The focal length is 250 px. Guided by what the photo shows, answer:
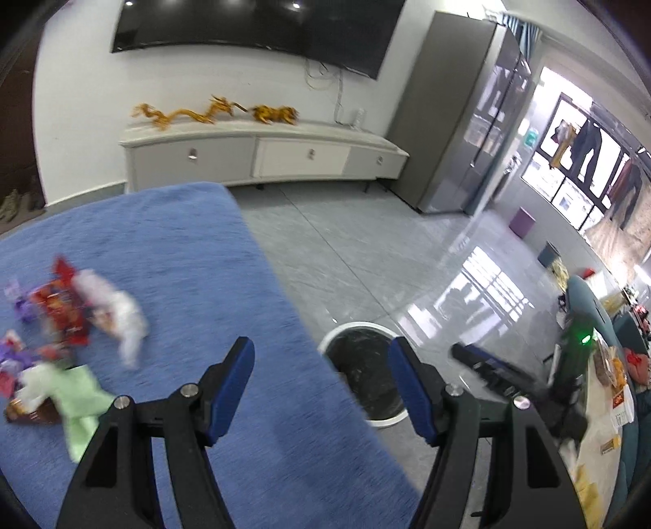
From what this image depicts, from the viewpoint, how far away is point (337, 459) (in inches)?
7.27

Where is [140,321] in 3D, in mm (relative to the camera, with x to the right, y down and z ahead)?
(-180, 47, 198)

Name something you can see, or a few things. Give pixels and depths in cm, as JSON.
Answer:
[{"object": "blue cloth", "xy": [204, 285], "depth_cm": 27.7}]

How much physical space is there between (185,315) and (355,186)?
5.800 feet

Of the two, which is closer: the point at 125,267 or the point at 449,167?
the point at 125,267

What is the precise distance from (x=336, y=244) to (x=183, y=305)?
1.012m

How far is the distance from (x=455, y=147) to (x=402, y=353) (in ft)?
6.018

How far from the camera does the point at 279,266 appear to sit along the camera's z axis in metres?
1.012

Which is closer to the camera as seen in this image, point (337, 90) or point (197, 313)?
point (197, 313)

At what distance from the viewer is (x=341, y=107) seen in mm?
1414

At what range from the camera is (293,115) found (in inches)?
45.79

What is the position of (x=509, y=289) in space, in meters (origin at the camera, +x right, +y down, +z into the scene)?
(1.423, 0.118, 1.509)

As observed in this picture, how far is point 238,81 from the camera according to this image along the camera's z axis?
37.97 inches

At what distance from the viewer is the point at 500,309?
1291 mm

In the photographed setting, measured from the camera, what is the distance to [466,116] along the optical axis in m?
1.236

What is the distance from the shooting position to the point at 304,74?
3.645 ft

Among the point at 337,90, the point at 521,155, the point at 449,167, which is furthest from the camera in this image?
the point at 521,155

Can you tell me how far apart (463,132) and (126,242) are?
1883 millimetres
